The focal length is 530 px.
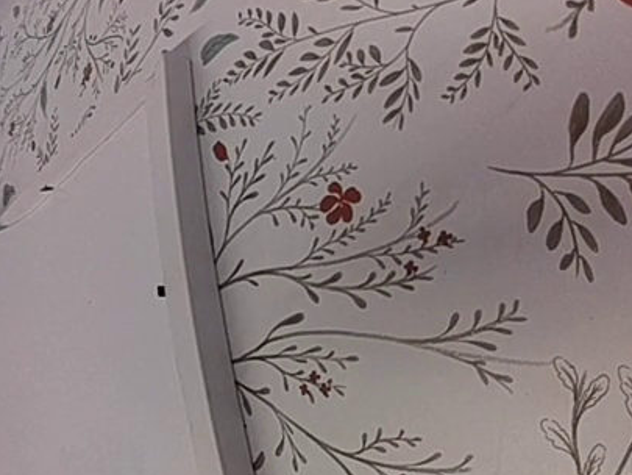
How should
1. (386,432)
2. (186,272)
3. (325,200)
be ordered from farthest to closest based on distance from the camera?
(186,272) > (325,200) > (386,432)

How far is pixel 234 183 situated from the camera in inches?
7.85

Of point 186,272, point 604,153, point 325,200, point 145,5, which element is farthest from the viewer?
point 145,5

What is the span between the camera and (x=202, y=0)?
22.6 centimetres

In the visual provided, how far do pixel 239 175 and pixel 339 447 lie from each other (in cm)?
10.4

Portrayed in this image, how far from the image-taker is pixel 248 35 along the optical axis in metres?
0.20

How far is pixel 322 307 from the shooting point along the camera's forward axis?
0.556ft

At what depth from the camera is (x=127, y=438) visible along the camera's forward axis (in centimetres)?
23.8

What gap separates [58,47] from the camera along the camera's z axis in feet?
1.09

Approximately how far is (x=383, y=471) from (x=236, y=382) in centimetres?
6.8

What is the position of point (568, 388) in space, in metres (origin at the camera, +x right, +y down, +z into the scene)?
(0.063, 0.037, 0.119)

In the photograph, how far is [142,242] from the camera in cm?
23.5

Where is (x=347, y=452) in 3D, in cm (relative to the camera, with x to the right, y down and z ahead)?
(0.9, 6.8, 15.9)

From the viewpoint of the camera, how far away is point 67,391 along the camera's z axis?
275 mm

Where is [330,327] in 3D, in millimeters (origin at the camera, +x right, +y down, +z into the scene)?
(4, 28, 167)

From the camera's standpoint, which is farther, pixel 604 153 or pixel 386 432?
pixel 386 432

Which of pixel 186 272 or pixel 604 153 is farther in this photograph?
pixel 186 272

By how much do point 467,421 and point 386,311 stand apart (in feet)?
0.13

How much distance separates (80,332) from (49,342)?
38 millimetres

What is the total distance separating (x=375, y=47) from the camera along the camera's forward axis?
0.16 m

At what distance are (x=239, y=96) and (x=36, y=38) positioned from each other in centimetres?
27.8

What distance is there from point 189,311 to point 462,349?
0.10 metres

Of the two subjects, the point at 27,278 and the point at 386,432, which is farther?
the point at 27,278
